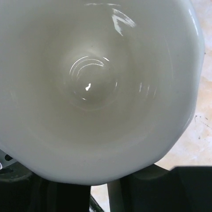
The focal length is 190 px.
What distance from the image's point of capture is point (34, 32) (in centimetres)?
8.2

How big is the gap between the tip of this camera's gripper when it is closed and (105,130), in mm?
63

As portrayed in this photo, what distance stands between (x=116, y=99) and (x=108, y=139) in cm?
3.4

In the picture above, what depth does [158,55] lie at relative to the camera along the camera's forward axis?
0.264 ft

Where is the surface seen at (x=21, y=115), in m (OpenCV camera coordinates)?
(-0.034, 0.004, 0.075)

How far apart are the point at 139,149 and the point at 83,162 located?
2.2 cm

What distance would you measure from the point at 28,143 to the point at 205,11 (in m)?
0.185

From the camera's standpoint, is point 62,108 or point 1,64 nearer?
point 1,64

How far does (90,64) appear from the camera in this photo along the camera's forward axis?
12.5cm

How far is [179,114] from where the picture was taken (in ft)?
0.242

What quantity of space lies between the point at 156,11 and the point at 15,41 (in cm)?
5.7

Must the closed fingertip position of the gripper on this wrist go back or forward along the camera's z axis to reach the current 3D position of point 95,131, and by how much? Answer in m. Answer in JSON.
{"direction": "back", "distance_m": 0.061}

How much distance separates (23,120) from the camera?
74 millimetres

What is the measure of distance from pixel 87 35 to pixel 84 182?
7.4 centimetres

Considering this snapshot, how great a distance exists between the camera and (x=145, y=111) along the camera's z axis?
0.272 feet

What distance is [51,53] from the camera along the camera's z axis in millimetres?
99

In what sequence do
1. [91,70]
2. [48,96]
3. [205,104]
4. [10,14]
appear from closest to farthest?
1. [10,14]
2. [48,96]
3. [91,70]
4. [205,104]

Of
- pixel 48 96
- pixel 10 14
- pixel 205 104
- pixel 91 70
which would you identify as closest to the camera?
pixel 10 14

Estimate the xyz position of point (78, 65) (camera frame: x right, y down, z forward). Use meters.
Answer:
(-0.019, -0.027, 0.125)

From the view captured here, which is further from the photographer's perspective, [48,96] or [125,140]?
[48,96]

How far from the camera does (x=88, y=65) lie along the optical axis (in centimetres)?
12.5

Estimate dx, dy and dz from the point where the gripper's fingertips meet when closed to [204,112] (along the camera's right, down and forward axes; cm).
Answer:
(10.8, -1.6, 3.8)

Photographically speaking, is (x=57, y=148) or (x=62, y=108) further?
(x=62, y=108)

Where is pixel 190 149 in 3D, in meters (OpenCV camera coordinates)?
(0.081, 0.042, 0.190)

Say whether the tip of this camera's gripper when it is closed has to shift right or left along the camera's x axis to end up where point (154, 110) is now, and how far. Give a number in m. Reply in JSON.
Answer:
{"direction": "right", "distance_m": 0.035}

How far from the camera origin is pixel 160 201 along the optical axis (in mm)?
44
